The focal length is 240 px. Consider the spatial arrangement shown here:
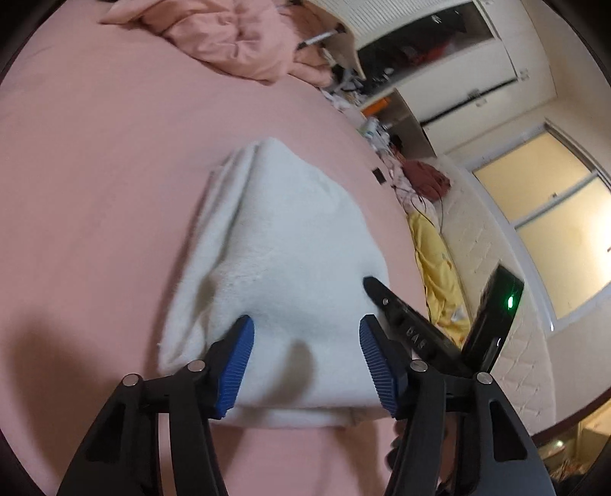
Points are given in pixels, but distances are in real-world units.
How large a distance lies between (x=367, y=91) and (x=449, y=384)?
65.71 inches

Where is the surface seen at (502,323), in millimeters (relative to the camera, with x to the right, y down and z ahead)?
(141, 51, 117)

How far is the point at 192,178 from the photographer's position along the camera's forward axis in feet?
0.611

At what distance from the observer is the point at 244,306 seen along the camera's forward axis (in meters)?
0.119

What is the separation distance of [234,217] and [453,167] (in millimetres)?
1732

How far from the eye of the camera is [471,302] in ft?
2.968

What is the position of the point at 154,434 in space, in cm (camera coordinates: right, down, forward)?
(-5.1, 6.2, 4.8)

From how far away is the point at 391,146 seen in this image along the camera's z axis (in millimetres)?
1616

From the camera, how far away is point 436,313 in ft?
2.122

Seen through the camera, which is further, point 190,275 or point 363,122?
point 363,122

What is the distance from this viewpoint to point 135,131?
14.9 centimetres

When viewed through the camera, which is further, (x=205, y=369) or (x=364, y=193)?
(x=364, y=193)

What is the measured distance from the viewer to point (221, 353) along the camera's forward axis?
0.269 feet

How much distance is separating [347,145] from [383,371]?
2.742ft

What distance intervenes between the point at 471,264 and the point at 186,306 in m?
1.278

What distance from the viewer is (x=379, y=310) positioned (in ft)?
0.654

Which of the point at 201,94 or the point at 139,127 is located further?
the point at 201,94

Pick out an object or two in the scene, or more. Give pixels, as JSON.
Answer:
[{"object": "folded white fleecy garment", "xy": [289, 244]}, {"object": "pink bed sheet", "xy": [95, 160]}]
